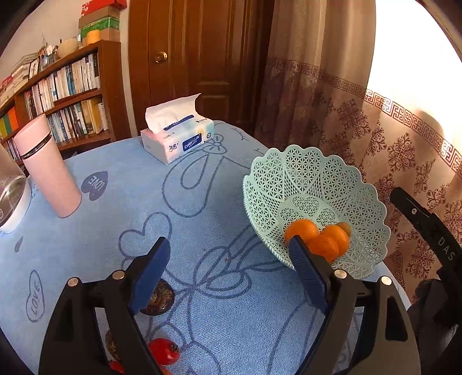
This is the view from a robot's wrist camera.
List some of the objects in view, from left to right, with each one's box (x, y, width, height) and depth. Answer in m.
- wooden bookshelf: [0, 40, 131, 111]; 0.679 m
- book: [79, 101, 15, 33]; 0.742 m
- book: [87, 98, 16, 36]; 0.651 m
- book: [98, 102, 11, 28]; 0.705 m
- tissue box: [141, 115, 73, 49]; 0.308 m
- light green plastic basket: [243, 145, 147, 134]; 0.264 m
- orange fruit: [284, 219, 35, 26]; 0.185 m
- orange fruit: [307, 234, 32, 29]; 0.159 m
- orange fruit: [321, 225, 29, 31]; 0.176 m
- orange fruit: [336, 222, 16, 15]; 0.200 m

